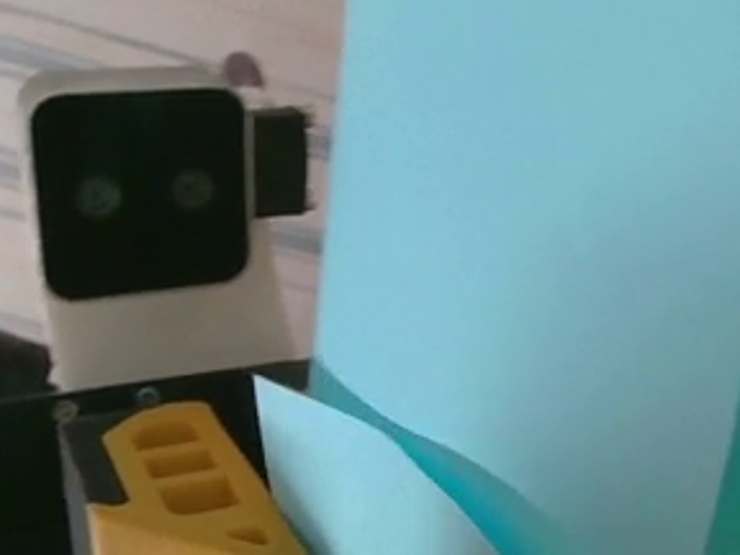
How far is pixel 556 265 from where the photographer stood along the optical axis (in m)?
0.083

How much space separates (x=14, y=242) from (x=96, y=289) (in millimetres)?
536

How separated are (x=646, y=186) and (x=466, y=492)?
1.48 inches

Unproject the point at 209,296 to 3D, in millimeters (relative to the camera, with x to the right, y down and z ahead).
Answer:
(-33, 4, 212)

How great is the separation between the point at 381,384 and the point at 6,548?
0.369 feet

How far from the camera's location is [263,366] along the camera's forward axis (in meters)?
0.206

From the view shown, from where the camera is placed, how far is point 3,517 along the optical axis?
0.634 feet

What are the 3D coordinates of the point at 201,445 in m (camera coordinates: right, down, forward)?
(-0.027, 0.027, 0.164)

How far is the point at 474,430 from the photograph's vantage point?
0.095 meters

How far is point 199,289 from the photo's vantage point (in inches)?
8.29

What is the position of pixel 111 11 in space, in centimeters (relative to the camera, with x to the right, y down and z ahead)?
(-16.9, -17.5, 67.1)

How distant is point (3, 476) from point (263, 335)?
0.058 metres

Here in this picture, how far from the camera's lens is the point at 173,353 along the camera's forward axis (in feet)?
0.698

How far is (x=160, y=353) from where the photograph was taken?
0.695ft

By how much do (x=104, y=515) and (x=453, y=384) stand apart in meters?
0.068

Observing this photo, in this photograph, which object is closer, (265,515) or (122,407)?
(265,515)

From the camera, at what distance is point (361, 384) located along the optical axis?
0.391 feet

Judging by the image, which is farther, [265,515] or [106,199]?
[106,199]

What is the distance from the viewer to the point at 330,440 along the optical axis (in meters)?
0.122

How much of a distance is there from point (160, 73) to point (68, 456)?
0.079m
